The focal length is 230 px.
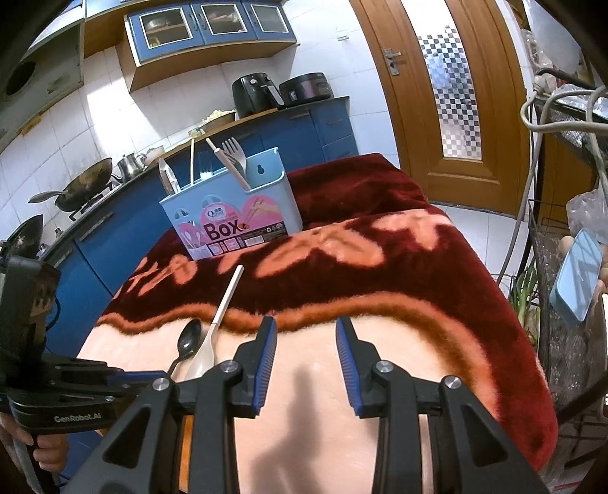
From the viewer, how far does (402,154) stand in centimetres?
128.1

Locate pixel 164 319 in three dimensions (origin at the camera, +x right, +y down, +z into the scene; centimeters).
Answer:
(-17.1, 6.8, 24.1)

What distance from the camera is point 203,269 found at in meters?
0.302

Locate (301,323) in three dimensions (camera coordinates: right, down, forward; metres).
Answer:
(-0.002, 0.047, 0.179)

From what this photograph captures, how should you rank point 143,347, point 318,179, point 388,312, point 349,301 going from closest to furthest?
point 388,312 < point 349,301 < point 143,347 < point 318,179

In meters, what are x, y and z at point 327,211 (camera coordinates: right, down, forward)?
(0.034, -0.078, 0.342)

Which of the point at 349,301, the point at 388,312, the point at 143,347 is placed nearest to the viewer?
the point at 388,312

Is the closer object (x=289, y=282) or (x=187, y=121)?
(x=289, y=282)

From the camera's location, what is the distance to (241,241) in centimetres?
31.5

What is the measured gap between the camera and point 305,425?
4.47 inches

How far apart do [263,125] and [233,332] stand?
98.7 cm

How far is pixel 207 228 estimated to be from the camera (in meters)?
0.304

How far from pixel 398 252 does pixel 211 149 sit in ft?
2.732

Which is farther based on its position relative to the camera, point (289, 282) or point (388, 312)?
point (289, 282)

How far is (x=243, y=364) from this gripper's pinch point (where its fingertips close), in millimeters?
56

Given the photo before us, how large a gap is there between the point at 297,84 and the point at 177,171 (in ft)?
3.151

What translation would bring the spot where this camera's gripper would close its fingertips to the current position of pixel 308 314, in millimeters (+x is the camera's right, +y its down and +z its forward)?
(2, 4, 55)

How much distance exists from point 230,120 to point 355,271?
1.121 m

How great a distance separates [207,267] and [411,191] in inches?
12.22

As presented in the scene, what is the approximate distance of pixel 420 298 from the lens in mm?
159

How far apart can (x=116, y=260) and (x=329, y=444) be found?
0.824 m

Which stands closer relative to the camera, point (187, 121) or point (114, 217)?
point (114, 217)

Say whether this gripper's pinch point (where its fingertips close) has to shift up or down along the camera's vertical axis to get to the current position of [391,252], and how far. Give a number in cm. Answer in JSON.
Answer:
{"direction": "up", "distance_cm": 4.7}

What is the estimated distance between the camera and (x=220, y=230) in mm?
304

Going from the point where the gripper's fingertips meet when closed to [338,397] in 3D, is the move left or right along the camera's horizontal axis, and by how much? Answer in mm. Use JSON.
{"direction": "right", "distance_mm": 19}

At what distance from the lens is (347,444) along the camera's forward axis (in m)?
0.098

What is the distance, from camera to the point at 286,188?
11.54 inches
